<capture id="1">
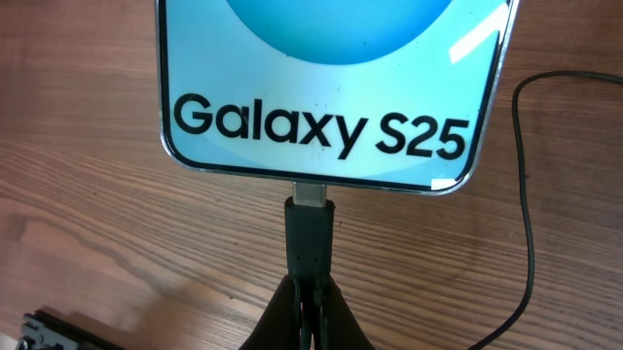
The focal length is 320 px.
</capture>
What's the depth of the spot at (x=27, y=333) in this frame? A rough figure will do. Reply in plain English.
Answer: It's 416 mm away.
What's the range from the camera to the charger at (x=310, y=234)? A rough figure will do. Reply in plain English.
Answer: Estimated at 81 mm.
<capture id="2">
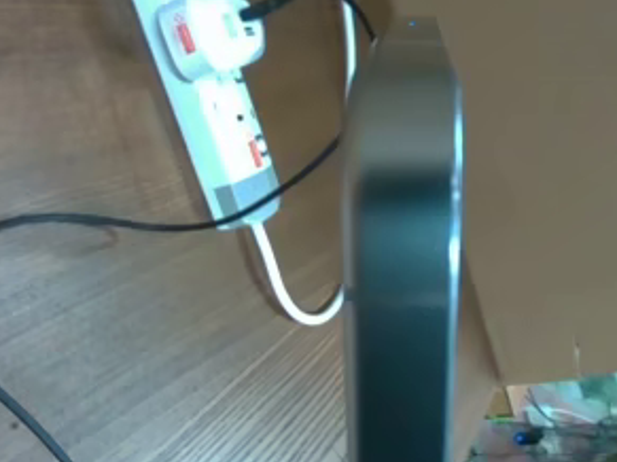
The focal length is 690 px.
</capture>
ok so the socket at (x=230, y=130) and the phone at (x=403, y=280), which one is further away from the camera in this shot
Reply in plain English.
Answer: The more distant is the socket.
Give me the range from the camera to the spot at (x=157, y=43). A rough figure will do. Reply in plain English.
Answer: Depth: 460 mm.
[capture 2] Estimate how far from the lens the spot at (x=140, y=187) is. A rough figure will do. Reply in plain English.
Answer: Maybe 438 mm.
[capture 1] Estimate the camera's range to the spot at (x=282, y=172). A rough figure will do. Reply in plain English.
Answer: Around 68 mm.
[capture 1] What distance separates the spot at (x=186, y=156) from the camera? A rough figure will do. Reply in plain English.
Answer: It's about 67 mm away.
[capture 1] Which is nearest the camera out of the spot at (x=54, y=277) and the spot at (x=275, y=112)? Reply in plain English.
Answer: It looks like the spot at (x=275, y=112) is nearer.
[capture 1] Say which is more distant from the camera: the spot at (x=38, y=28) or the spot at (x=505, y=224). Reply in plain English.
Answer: the spot at (x=38, y=28)
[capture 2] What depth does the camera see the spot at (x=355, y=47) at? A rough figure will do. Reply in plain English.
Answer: The camera is 701 mm from the spot at (x=355, y=47).
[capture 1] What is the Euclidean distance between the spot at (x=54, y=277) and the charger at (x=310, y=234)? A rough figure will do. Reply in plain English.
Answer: Estimated: 528 mm.
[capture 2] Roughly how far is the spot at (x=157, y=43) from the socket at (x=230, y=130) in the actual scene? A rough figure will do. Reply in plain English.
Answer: About 69 mm apart.
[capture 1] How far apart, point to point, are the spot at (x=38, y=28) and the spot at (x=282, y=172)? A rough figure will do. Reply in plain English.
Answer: Just about 647 mm.
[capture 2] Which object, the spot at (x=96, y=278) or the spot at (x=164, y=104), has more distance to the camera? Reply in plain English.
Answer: The spot at (x=164, y=104) is deeper.
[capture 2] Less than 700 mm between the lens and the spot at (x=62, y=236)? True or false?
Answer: True.
